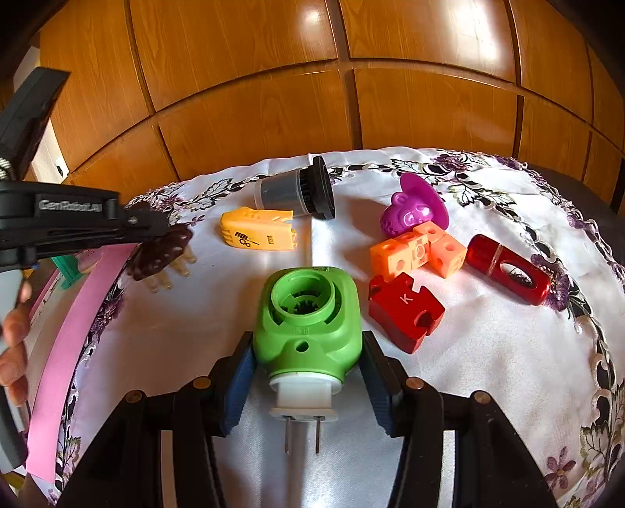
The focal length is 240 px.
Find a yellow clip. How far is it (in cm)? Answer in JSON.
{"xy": [246, 228], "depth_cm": 18.3}
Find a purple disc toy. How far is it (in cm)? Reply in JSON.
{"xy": [417, 203], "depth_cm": 16.0}
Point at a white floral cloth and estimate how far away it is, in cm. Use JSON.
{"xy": [155, 332], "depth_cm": 14.3}
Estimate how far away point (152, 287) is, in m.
0.173
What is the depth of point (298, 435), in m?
0.090
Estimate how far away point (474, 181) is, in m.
0.238
